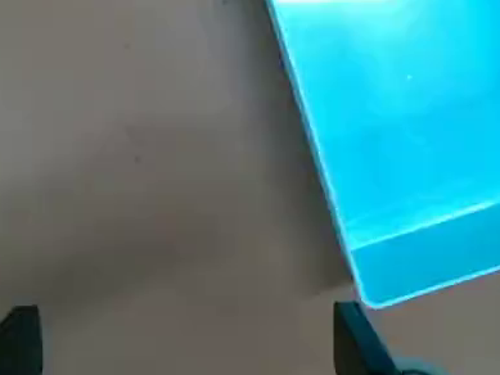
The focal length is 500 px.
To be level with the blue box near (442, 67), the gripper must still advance 34 cm.
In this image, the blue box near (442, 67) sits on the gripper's right.
